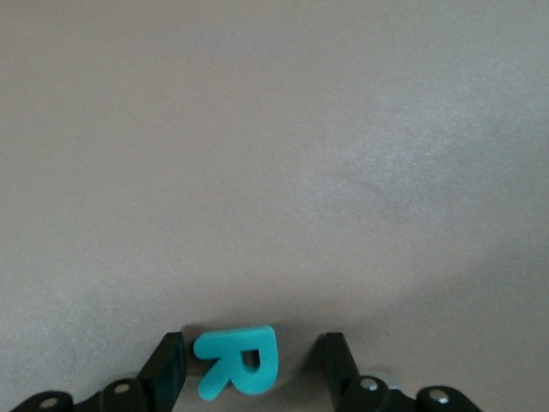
[request] If I'm looking through this camera, how far away is the point at (481, 188)? [m]
[reply] 0.156
[request] Depth of the point at (456, 216) from the viewer? [m]
[reply] 0.155
[request] how far is the point at (284, 358) from the point at (481, 188) in real life
[m]
[reply] 0.112
[request] If you measured straight from the point at (13, 200) to the point at (456, 216) with a ruler, what would you get? [m]
[reply] 0.200
